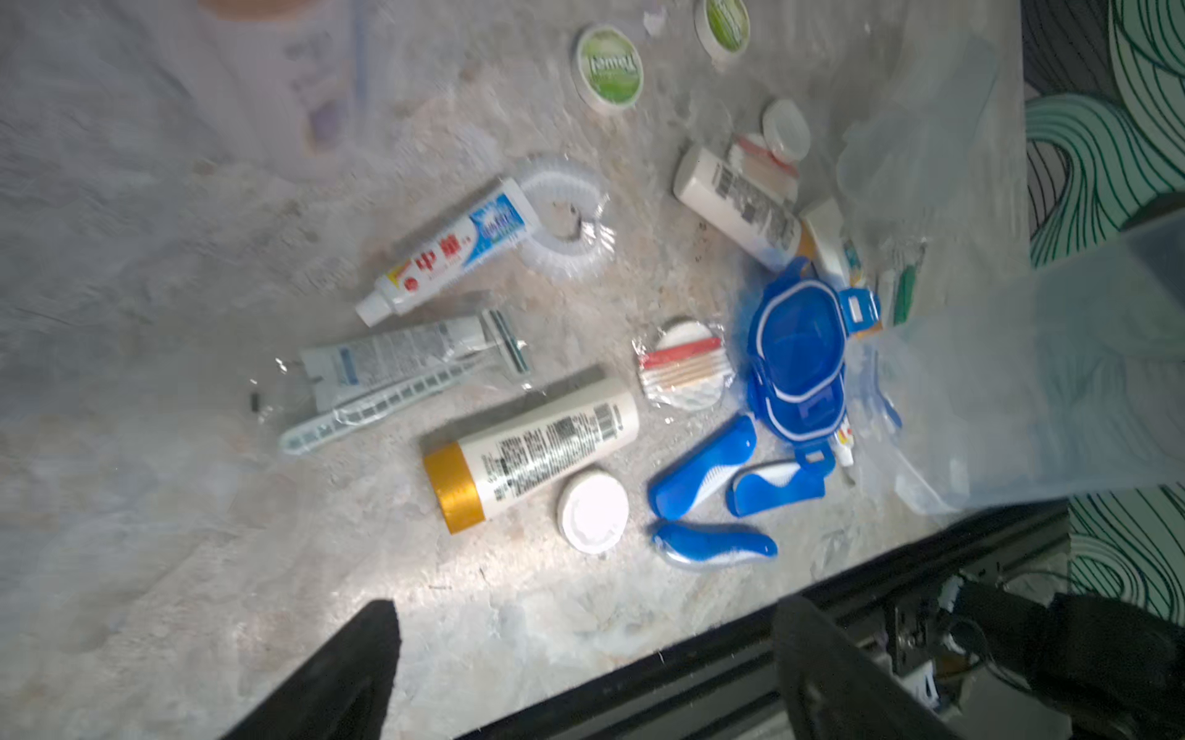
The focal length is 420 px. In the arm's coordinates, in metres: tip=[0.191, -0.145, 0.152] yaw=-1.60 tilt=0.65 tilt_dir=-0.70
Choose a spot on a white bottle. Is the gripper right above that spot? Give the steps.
White bottle: pixel (495, 466)
Spot straight below the gripper: (475, 489)
Error right in the image ≈ 0.011 m
Error up in the image ≈ 0.009 m
Image right, in the arm's axes = (cos(yaw), sin(yaw)) = (cos(-1.60), sin(-1.60)) = (-0.029, -1.000)
Image up, in the arm's axes = (-sin(yaw), cos(yaw)) = (1.000, -0.029)
Move = error right * image right + error up * image up = 0.011 * (-0.029, -1.000) + 0.009 * (1.000, -0.029) = (0.009, -0.011) m
New position = tip + move = (0.191, -0.145) + (0.009, -0.011) = (0.200, -0.156) m
Distance to move = sqrt(0.009^2 + (-0.011)^2) = 0.014 m
Lined up (within 0.02 m)? 0.014 < 0.02, so yes
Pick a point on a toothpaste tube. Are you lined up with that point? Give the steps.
Toothpaste tube: pixel (500, 222)
Spot straight below the gripper: (475, 489)
Error right in the image ≈ 0.014 m
Error up in the image ≈ 0.133 m
Image right, in the arm's axes = (cos(yaw), sin(yaw)) = (cos(-1.60), sin(-1.60)) = (-0.029, -1.000)
Image up, in the arm's axes = (-sin(yaw), cos(yaw)) = (1.000, -0.029)
Move = error right * image right + error up * image up = 0.014 * (-0.029, -1.000) + 0.133 * (1.000, -0.029) = (0.133, -0.018) m
New position = tip + move = (0.191, -0.145) + (0.133, -0.018) = (0.324, -0.163) m
Distance to move = sqrt(0.133^2 + (-0.018)^2) = 0.134 m
Lined up (within 0.02 m)? 0.134 >= 0.02, so no
